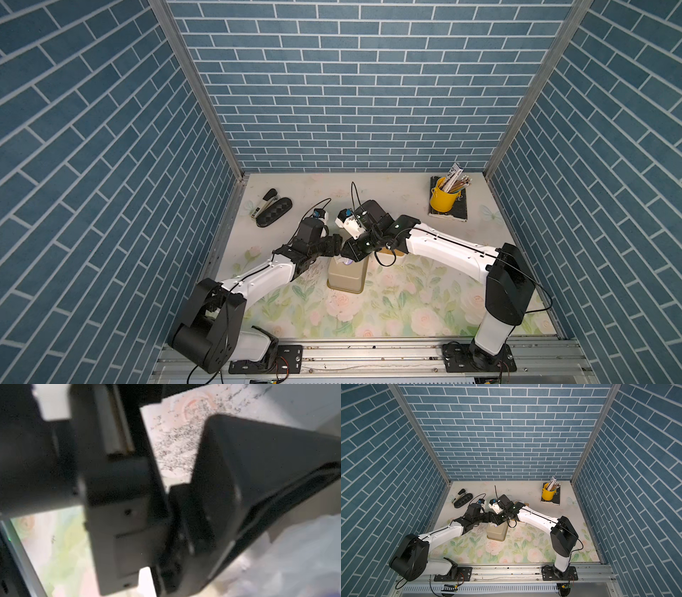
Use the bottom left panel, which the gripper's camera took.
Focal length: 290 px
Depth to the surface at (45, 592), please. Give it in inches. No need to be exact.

Close to 13 inches.

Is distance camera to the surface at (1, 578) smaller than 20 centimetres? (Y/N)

N

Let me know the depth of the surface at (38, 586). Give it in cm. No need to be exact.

Depth: 34 centimetres.

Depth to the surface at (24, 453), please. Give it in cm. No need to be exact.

The surface at (24, 453) sits about 8 centimetres away.

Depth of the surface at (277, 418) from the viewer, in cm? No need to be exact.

Its depth is about 23 centimetres.

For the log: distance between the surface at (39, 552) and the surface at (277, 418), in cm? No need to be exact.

Straight line: 28 centimetres.

